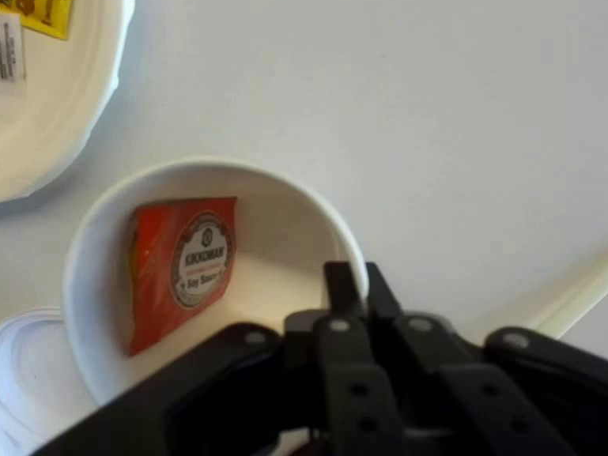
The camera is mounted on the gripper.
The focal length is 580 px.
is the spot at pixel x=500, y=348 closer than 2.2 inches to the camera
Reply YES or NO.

NO

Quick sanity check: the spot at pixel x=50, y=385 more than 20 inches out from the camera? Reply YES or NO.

NO

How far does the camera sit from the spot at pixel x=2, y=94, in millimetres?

~268 millimetres

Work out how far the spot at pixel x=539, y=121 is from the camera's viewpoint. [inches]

~10.6 inches

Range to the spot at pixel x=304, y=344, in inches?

~5.1 inches

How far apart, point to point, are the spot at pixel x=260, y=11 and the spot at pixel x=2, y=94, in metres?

~0.130 metres

